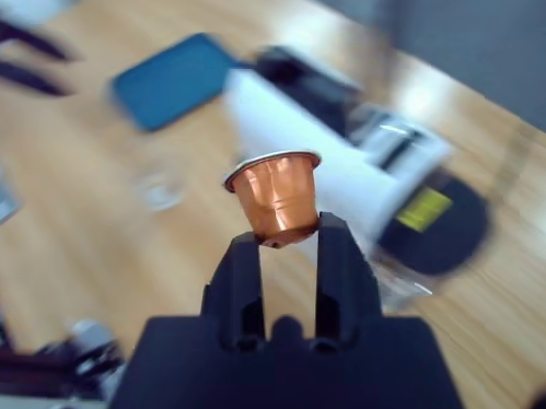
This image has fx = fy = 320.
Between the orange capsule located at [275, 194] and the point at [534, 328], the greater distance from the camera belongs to the point at [534, 328].
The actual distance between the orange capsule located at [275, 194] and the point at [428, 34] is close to 211.2cm.
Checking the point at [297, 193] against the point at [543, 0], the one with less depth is the point at [297, 193].
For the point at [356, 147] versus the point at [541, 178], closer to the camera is the point at [356, 147].
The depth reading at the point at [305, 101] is 29.1cm.
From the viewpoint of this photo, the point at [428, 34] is 182.6cm away.
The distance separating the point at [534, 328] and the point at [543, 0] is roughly 238.0cm.
